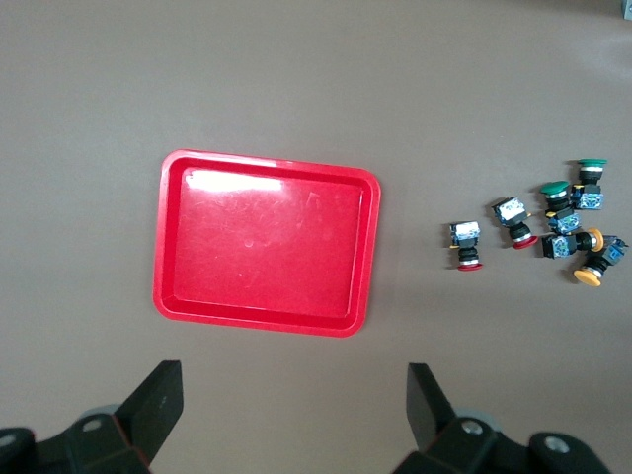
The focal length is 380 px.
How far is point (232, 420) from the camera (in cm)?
64.9
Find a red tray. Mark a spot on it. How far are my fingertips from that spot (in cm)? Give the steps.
Where the fingertips would meet: pixel (295, 386), depth: about 16.4 cm
Red tray: pixel (267, 241), depth: about 61.6 cm
Forward = object depth - fingertip depth = 61.6 - 16.4 = 45.2 cm
Right of the fingertips: about -7.3 cm
Down from the fingertips: about -6.2 cm
Total distance = sqrt(forward^2 + right^2 + down^2) = sqrt(45.2^2 + (-7.3)^2 + (-6.2)^2) = 46.2 cm
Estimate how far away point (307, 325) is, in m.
0.608
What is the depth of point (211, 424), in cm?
64.9
